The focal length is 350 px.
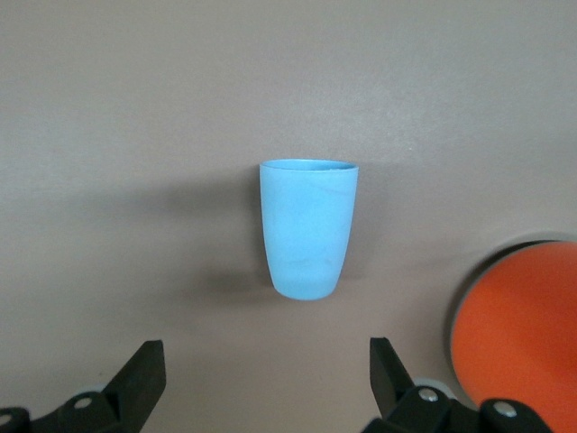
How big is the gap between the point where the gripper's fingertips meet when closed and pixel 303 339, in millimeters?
186

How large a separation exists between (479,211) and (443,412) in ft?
0.85

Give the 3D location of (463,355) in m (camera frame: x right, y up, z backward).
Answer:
(0.146, -0.117, -0.293)

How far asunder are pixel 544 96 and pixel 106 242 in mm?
409

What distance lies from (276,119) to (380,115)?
0.296ft

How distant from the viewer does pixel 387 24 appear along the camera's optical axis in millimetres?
286

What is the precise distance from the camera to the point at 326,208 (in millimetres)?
252

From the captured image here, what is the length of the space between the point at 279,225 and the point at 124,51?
7.94 inches

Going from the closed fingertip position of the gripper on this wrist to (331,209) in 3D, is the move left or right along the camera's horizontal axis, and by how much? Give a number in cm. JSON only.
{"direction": "right", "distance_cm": 4.0}

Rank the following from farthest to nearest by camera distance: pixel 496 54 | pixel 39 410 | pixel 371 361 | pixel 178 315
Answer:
pixel 39 410, pixel 178 315, pixel 496 54, pixel 371 361

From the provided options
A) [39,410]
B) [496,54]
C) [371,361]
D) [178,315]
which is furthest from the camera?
[39,410]

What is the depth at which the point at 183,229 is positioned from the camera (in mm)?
322

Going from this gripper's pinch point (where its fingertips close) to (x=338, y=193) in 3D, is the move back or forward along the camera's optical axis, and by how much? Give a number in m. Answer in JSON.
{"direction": "forward", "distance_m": 0.089}

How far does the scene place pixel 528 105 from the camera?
295 mm

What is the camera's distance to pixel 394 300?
1.081ft

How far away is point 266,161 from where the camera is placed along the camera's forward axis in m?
0.31

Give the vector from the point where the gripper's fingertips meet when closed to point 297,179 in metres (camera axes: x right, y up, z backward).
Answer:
(0.015, 0.087, -0.083)

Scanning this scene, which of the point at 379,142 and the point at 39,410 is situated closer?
the point at 379,142

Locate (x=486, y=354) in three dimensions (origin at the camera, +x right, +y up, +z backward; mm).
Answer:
(150, -104, -264)

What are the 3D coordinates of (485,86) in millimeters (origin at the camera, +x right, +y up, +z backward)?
(165, 112, -293)

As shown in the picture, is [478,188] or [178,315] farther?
[178,315]

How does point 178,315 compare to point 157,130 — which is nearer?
point 157,130

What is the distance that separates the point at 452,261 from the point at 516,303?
2.86 inches

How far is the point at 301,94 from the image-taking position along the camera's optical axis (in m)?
0.30

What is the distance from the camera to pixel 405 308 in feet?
1.08

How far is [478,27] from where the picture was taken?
0.28 m

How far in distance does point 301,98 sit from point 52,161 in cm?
23.1
